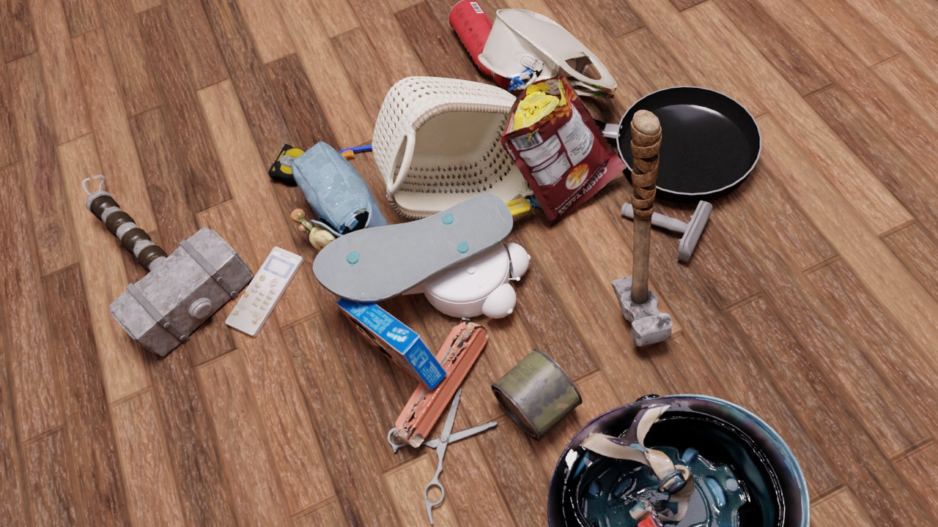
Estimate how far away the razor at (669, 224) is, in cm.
95.9
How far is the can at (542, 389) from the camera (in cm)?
83.3
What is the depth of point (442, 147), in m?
0.866
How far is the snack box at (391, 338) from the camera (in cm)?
86.2
